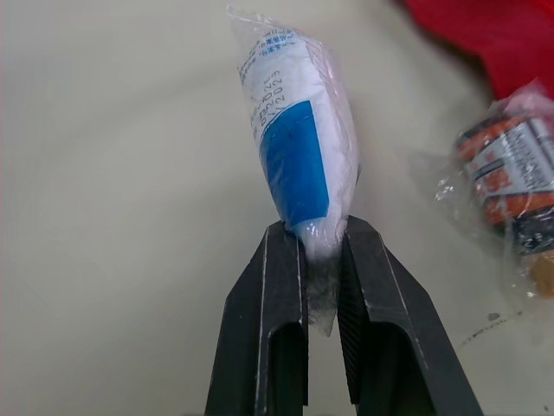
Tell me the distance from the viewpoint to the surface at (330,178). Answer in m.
0.083
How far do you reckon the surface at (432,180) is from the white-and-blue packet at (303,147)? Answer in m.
0.067
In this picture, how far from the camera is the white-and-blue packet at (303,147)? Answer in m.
0.087
